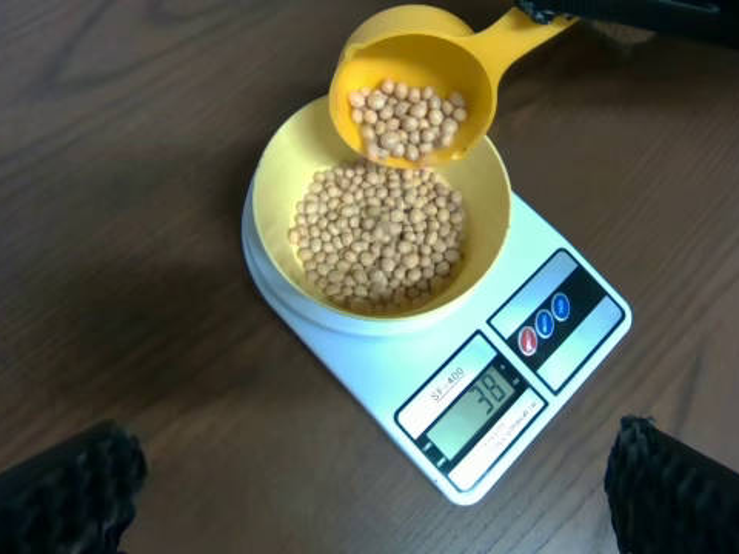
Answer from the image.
- the deeper yellow scoop at pixel 407,45 left or right of hand: right
- the pale-yellow bowl at pixel 274,216 lateral offset from the fingertips: left: 0.05 m
- fingertip-to-white scale at pixel 391,371 distance: 0.17 m
- remaining end effector advance to the deeper yellow scoop at pixel 407,45: 0.13 m
